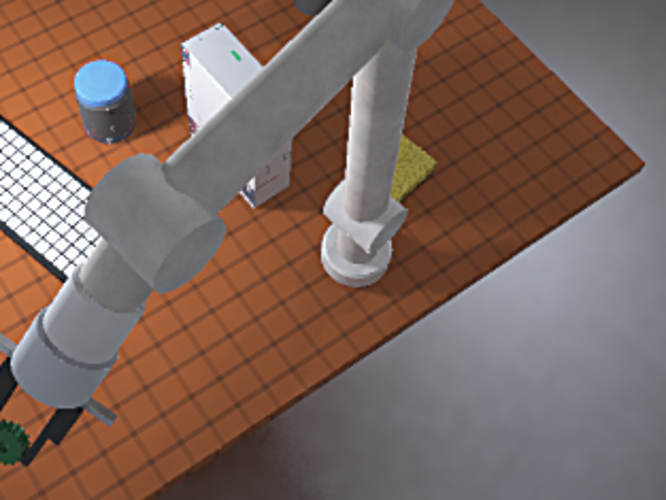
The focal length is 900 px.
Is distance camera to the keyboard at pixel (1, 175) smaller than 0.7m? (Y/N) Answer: N.
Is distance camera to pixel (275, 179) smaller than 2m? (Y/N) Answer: Y.
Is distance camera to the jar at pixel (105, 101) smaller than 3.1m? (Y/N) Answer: Y.
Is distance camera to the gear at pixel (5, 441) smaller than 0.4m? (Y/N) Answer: N.
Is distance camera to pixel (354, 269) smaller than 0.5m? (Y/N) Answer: N.
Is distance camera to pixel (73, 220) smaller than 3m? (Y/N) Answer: Y.
